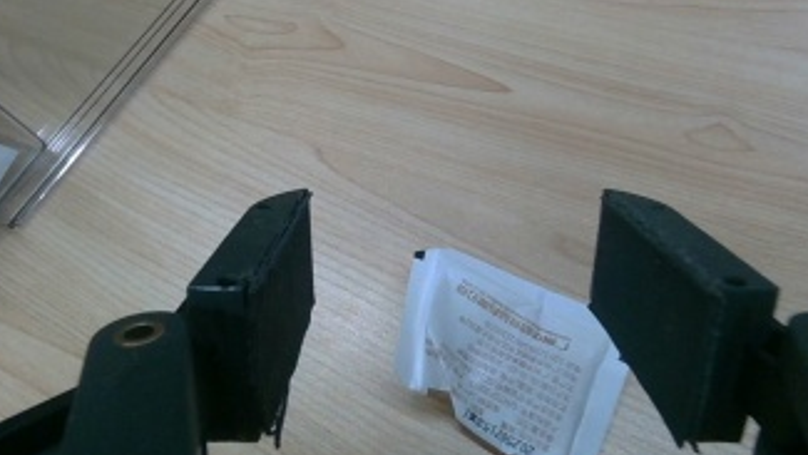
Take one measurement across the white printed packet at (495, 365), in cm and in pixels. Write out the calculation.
Real size ≈ 6.1 cm
Endpoints: (401, 325), (612, 414)
Size in pixels = √((612 − 401)² + (414 − 325)²) = 229 px
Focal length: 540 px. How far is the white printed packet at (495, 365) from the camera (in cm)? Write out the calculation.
Distance = focal length × real size ÷ size in pixels = 540 × 6.1 ÷ 229 = 14.4 cm
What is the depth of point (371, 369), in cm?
15.9
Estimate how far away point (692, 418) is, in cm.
7.3
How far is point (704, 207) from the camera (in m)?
0.171
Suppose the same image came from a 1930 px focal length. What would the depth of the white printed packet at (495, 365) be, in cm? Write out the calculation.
Distance = focal length × real size ÷ size in pixels = 1930 × 6.1 ÷ 229 = 51.4 cm
